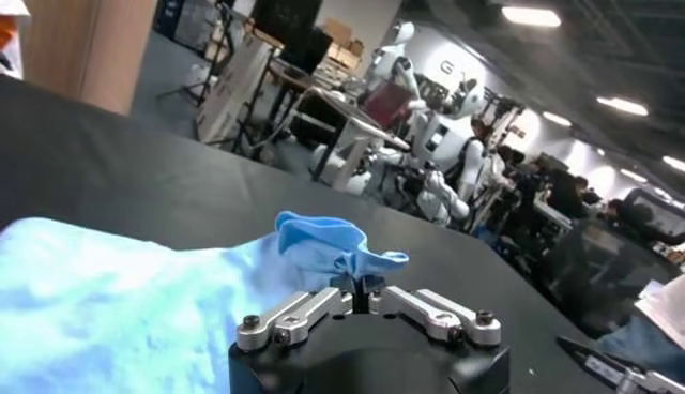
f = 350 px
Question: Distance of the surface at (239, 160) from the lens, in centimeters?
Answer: 57.4

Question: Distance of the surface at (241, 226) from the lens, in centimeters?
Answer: 41.8

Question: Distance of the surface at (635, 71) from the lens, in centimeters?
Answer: 473.4

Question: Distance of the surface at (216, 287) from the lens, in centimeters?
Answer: 28.4

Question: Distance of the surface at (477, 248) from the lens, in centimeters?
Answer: 82.8

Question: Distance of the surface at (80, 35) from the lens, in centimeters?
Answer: 149.9

